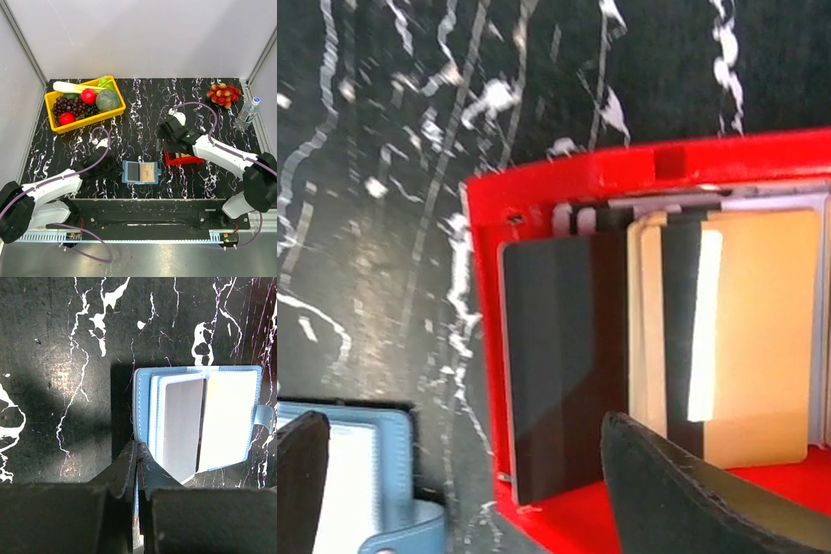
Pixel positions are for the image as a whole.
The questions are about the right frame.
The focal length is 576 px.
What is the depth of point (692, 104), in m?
0.194
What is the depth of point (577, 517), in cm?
18.4
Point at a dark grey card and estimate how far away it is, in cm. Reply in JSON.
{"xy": [564, 365], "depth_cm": 18.4}
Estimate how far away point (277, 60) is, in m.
0.213
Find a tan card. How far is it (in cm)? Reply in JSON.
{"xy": [739, 336], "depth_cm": 18.8}
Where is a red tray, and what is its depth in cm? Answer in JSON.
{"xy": [488, 293], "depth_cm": 18.8}
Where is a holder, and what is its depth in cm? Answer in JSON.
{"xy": [359, 497], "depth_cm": 24.3}
